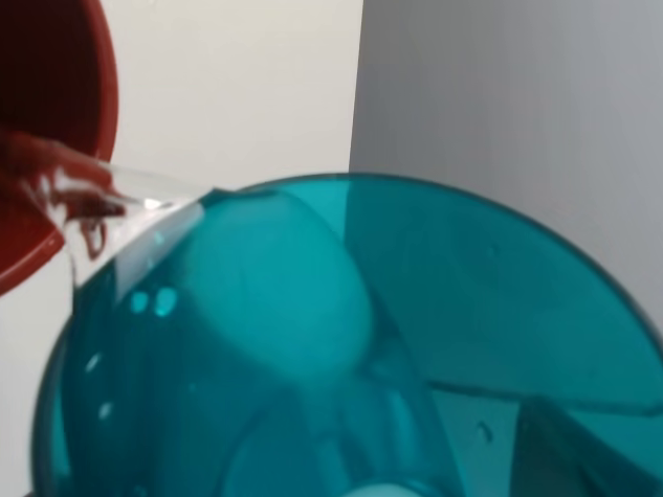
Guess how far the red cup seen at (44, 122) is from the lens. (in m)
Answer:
The depth of the red cup seen at (44, 122) is 0.132 m.
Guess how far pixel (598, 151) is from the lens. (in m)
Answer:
The depth of pixel (598, 151) is 0.386 m.
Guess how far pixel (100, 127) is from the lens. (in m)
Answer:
The depth of pixel (100, 127) is 0.118 m.
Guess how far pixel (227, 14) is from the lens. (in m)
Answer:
The depth of pixel (227, 14) is 0.248 m.
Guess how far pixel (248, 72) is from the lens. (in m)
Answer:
The depth of pixel (248, 72) is 0.262 m.
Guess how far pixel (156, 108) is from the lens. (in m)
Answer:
The depth of pixel (156, 108) is 0.236 m.
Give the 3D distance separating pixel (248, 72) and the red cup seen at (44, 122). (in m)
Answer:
A string stretched from pixel (248, 72) to the red cup seen at (44, 122) would measure 0.140 m.
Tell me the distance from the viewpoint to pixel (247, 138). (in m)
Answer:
From the viewpoint of this photo, pixel (247, 138) is 0.267 m away.
